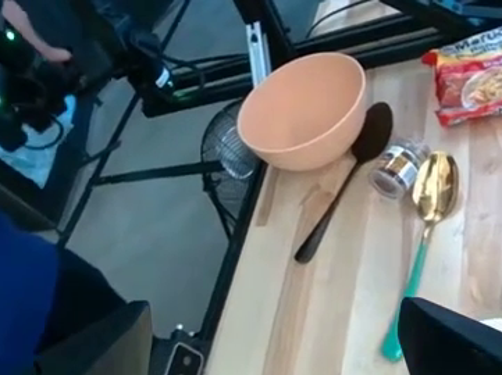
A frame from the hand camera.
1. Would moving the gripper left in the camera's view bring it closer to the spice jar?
no
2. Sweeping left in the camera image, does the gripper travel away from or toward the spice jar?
away from
